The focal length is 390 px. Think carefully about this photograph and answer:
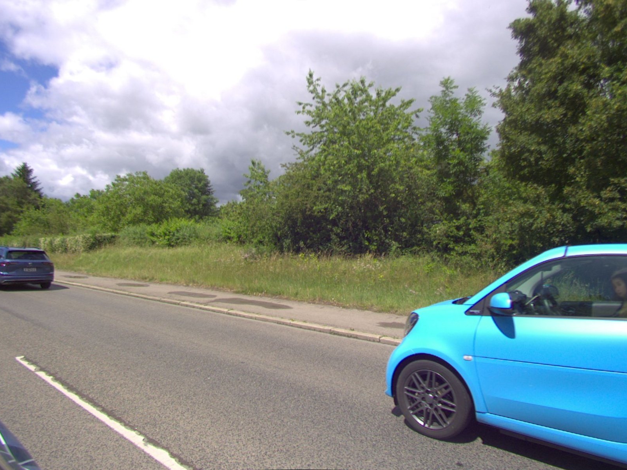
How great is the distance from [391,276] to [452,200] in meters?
3.43

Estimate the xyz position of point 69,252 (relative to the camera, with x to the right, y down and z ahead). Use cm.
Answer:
(-2058, 140, 3255)

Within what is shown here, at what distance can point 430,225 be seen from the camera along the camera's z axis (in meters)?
14.5

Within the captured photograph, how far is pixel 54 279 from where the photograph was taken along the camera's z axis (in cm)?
1224

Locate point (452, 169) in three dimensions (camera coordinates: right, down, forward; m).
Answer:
(4.32, -1.98, 12.23)

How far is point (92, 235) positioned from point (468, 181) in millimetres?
29841

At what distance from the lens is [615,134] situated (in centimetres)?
763

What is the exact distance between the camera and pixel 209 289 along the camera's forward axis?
42.2ft

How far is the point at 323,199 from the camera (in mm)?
15280

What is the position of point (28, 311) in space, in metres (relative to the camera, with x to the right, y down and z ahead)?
(-6.39, 1.67, 8.63)

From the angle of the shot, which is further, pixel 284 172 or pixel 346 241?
pixel 284 172

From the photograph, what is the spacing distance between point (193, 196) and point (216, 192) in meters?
4.24

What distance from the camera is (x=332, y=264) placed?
567 inches

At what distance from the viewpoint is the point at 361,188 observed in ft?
45.9

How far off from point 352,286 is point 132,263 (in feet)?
54.7

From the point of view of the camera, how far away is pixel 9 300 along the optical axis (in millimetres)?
10536

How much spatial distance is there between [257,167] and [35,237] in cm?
3308

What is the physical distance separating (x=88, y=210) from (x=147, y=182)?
11.7m

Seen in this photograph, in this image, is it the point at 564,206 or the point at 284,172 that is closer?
the point at 564,206

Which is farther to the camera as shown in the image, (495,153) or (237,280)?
(495,153)

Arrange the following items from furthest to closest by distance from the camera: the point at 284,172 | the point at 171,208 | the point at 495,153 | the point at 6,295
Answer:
the point at 171,208
the point at 284,172
the point at 495,153
the point at 6,295

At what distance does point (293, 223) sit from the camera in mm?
17499

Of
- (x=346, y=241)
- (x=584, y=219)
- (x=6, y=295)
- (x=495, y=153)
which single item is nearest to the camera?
(x=584, y=219)
